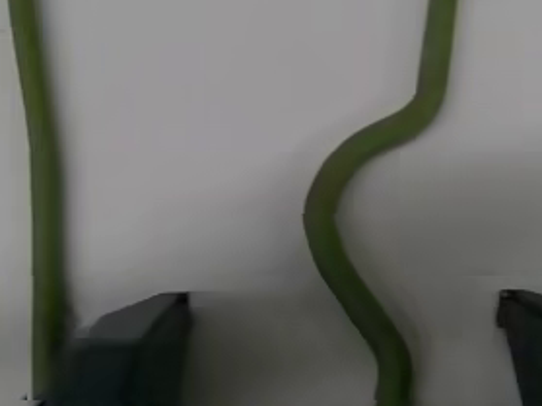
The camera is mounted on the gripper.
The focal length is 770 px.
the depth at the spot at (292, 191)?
That's 10.5 centimetres.

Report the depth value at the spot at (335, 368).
The spot at (335, 368) sits about 10.0 centimetres away.

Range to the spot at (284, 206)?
10.4 centimetres, roughly.

